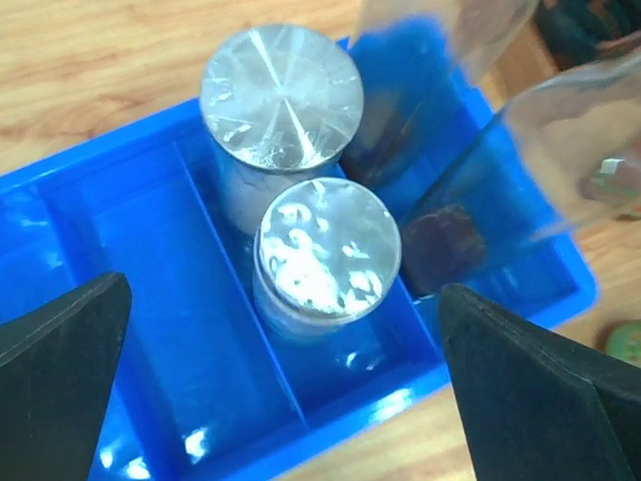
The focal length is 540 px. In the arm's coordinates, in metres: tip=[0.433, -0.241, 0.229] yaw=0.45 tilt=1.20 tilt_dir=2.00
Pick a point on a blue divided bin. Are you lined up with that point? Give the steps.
Blue divided bin: at (236, 400)
Spot straight below the gripper: (269, 348)
Error right in the picture ≈ -0.019 m
Error up in the picture ≈ -0.028 m
Picture right, in the arm's axes = (cos(yaw), sin(yaw)) = (cos(0.45), sin(0.45)) = (0.900, 0.435)
Picture up, in the arm's axes = (-sin(yaw), cos(yaw)) = (-0.435, 0.900)
Move = error right · picture right + error up · picture up = -0.019 · (0.900, 0.435) + (-0.028) · (-0.435, 0.900) = (-0.005, -0.033) m
New position = tip + move = (0.433, -0.241) + (-0.005, -0.033) = (0.428, -0.274) m
Length of the move = √((-0.005)² + (-0.033)²) = 0.033 m
Lined up (within 0.02 m)? 0.033 ≥ 0.02, so no
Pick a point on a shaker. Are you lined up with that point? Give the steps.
Shaker: at (279, 100)
Spot straight below the gripper: (269, 348)
Error right in the picture ≈ -0.001 m
Error up in the picture ≈ 0.089 m
Picture right, in the arm's axes = (cos(yaw), sin(yaw)) = (cos(0.45), sin(0.45)) = (0.900, 0.435)
Picture up, in the arm's axes = (-sin(yaw), cos(yaw)) = (-0.435, 0.900)
Move = error right · picture right + error up · picture up = -0.001 · (0.900, 0.435) + 0.089 · (-0.435, 0.900) = (-0.040, 0.080) m
New position = tip + move = (0.433, -0.241) + (-0.040, 0.080) = (0.393, -0.161) m
Length of the move = √((-0.040)² + 0.080²) = 0.089 m
Lined up (within 0.02 m)? 0.089 ≥ 0.02, so no
